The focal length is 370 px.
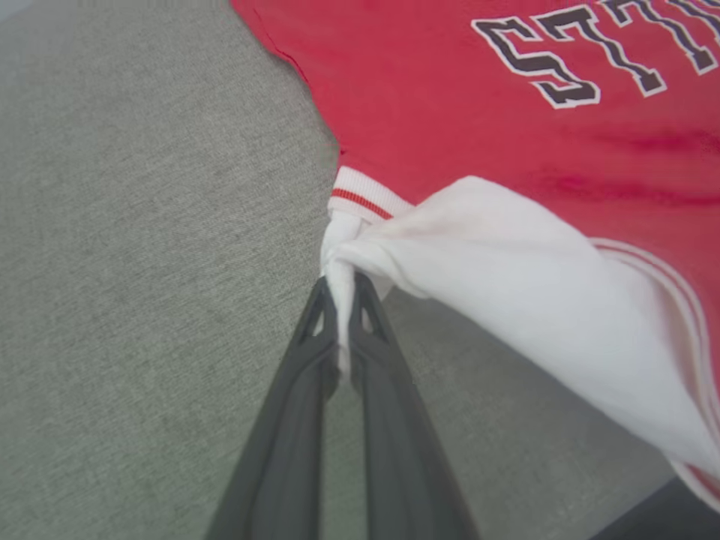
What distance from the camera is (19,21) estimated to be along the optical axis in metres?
0.265

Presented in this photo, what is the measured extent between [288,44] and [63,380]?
185mm

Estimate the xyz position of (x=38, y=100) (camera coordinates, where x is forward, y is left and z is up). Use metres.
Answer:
(0.214, 0.196, 0.103)

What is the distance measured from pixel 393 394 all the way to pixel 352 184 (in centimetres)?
9.3

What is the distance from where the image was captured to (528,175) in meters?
0.143

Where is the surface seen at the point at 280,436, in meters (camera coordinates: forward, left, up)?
(0.064, 0.014, -0.029)

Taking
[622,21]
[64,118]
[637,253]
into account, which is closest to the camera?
[637,253]

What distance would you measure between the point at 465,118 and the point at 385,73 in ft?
0.149

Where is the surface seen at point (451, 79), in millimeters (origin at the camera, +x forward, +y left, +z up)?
(165, -43, 88)

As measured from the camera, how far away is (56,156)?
0.188 m

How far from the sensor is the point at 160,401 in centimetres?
13.7

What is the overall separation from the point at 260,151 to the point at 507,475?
0.532ft

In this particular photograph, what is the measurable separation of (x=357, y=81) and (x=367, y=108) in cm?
1.8

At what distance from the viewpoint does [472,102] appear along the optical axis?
160 mm

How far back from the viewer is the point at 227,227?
0.156 meters

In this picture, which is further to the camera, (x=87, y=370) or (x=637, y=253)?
(x=87, y=370)

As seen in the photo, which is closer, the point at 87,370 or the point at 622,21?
the point at 87,370

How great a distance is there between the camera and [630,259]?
0.121 metres

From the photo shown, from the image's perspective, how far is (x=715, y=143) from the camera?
137 mm

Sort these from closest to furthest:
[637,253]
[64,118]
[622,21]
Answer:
[637,253]
[622,21]
[64,118]

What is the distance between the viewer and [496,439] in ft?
0.415

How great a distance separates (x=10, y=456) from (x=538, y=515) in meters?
0.193

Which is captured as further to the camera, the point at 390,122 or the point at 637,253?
the point at 390,122
